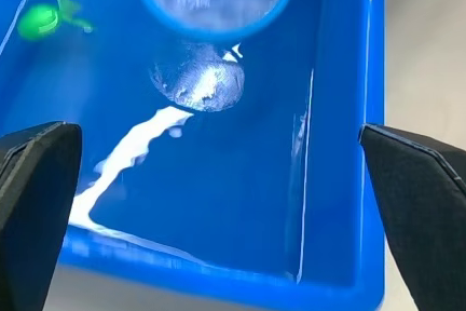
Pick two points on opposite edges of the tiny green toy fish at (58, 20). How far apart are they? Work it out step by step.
Physical span: about 3.0 cm
Opposite edges: (33, 40), (79, 5)
Span in the image = sqrt((79 - 33)^2 + (40 - 5)^2) = 58 px
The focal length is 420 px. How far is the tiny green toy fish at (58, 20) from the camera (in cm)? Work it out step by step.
Depth = focal length * physical span / span in the image = 420 * 3.0 / 58 = 21.7 cm
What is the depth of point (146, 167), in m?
0.191
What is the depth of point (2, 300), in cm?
6.0
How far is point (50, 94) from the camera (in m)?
0.206
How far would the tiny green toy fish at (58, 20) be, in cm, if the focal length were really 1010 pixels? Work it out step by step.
Depth = focal length * physical span / span in the image = 1010 * 3.0 / 58 = 52.2 cm
